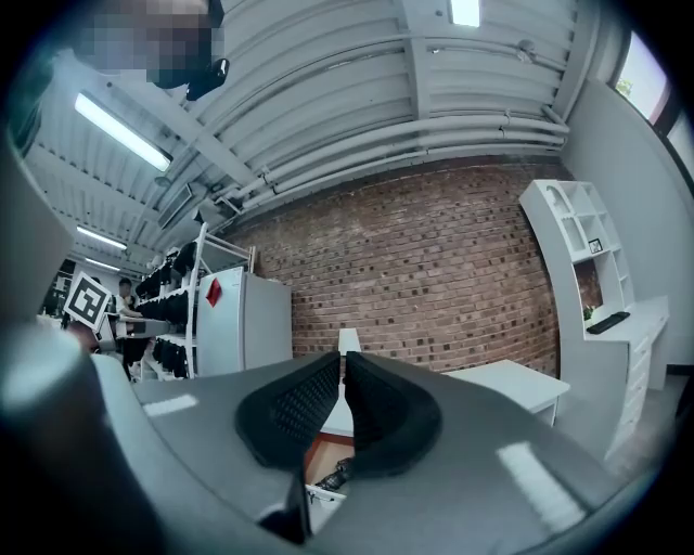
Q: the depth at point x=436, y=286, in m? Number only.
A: 1.078
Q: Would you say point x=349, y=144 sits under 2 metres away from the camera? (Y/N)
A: Y
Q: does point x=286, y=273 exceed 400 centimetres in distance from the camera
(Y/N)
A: N
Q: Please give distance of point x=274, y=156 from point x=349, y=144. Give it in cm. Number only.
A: 93.4
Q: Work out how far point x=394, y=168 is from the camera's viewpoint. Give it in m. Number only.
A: 1.433
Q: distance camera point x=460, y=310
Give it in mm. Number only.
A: 983
